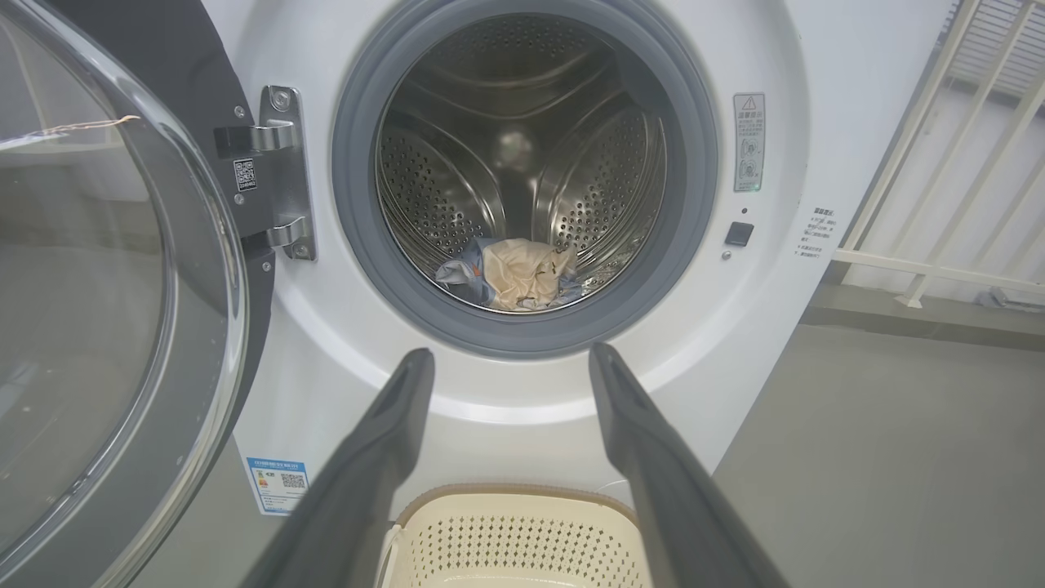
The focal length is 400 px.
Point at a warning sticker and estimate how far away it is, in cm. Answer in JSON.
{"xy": [748, 140], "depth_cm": 31.8}
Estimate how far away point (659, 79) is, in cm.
29.0
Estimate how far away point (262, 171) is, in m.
0.271
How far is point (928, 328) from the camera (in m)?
1.123
